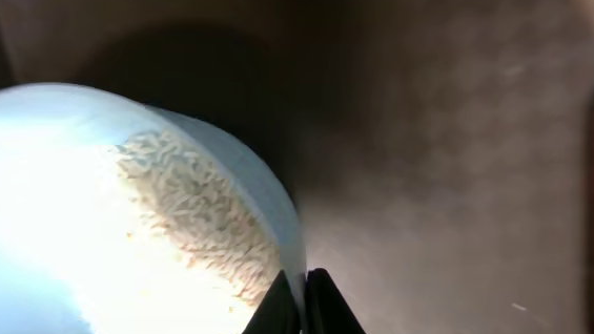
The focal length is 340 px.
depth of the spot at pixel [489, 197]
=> I'd say 14.7 cm.
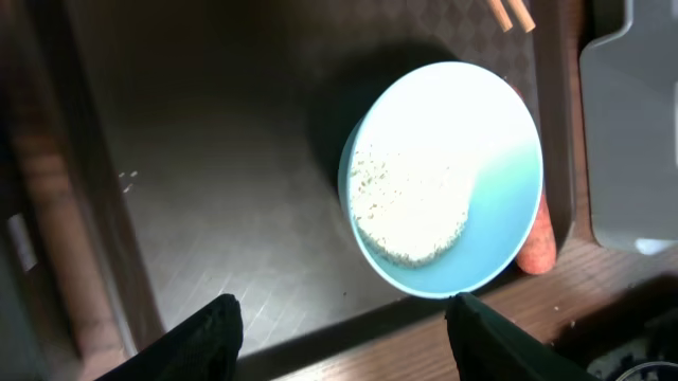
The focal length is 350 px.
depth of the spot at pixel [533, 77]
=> I'd say 24.4 cm.
